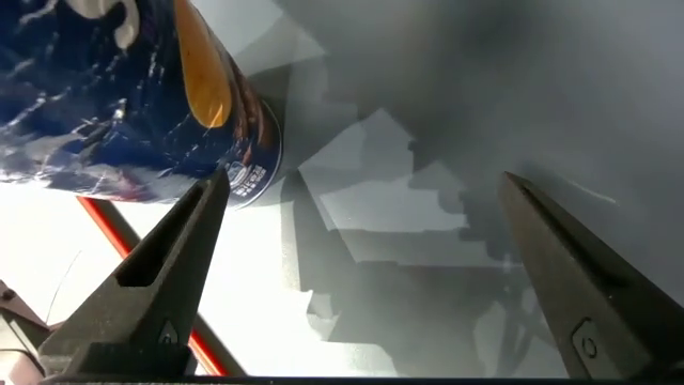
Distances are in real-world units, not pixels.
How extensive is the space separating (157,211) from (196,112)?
11.6cm

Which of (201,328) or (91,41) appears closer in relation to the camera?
(91,41)

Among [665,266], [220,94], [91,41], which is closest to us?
[91,41]

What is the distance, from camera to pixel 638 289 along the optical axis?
0.245 feet

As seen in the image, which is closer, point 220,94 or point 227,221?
point 220,94

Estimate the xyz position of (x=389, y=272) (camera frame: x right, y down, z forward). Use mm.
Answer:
(25, 41, 180)

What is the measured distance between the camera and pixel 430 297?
6.96 inches

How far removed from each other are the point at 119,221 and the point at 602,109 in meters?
0.273

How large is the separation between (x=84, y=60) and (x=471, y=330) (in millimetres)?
182

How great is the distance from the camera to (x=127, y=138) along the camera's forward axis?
79 millimetres

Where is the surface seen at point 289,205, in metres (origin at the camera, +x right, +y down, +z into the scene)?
(-0.028, 0.007, 0.189)

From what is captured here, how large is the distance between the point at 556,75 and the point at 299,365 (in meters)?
0.209

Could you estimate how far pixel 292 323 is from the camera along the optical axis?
17.8 cm

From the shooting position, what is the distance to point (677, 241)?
0.176m

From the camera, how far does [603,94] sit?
19.2 cm

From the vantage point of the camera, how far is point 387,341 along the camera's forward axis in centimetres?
17.4

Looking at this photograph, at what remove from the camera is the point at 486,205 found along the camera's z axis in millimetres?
184

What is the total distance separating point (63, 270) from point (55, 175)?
0.157 metres

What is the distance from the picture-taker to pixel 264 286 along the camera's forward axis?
0.596 ft

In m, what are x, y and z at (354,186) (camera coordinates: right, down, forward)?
(0.008, -0.003, 0.190)

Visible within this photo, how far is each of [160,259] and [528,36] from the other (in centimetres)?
21.8

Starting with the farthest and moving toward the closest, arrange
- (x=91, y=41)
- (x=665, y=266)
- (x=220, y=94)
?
(x=665, y=266)
(x=220, y=94)
(x=91, y=41)

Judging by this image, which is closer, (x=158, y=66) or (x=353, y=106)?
(x=158, y=66)
